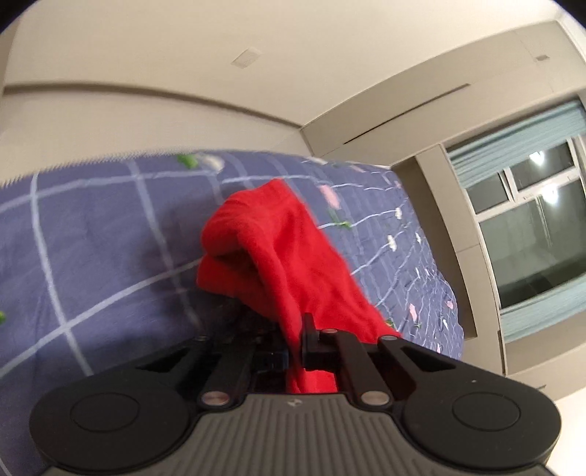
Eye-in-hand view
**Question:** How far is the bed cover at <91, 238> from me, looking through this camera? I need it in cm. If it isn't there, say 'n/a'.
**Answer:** 9.2 centimetres

